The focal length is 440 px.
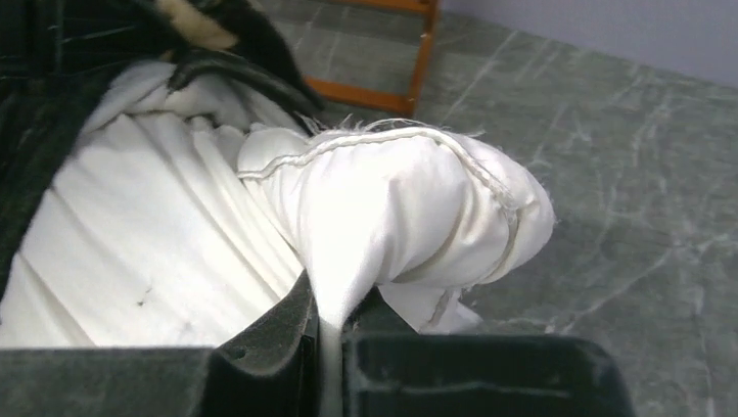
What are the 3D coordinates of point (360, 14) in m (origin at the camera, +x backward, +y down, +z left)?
(-0.634, -0.275, 0.013)

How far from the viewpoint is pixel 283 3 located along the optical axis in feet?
2.122

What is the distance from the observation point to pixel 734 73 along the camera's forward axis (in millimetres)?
561

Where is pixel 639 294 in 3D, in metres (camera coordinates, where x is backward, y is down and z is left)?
(-0.462, 0.090, -0.282)

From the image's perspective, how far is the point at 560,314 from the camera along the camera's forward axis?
0.455 metres

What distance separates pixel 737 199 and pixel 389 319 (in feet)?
1.923

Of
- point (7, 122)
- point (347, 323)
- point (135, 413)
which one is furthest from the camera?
point (7, 122)

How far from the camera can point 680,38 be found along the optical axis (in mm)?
550

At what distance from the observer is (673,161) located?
52.7 centimetres

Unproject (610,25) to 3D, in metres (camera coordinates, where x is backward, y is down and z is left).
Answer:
(-0.570, -0.234, -0.308)

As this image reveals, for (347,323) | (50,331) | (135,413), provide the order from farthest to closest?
(50,331)
(347,323)
(135,413)

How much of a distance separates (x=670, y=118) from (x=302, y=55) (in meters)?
0.477

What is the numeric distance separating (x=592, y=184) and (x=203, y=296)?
48.2 centimetres

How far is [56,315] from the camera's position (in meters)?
0.175

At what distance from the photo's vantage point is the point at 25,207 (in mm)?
191

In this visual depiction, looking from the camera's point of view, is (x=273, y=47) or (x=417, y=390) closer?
(x=417, y=390)

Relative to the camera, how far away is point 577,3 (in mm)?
562

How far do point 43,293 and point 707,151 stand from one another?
654mm

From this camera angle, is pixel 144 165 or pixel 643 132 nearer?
pixel 144 165

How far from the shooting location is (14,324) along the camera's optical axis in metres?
0.177

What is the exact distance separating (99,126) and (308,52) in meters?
0.430

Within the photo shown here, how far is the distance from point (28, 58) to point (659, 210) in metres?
0.576

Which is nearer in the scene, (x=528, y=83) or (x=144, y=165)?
(x=144, y=165)
